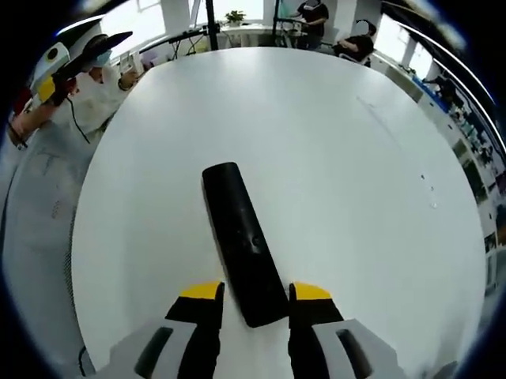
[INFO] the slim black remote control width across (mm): 36
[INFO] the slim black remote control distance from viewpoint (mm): 111
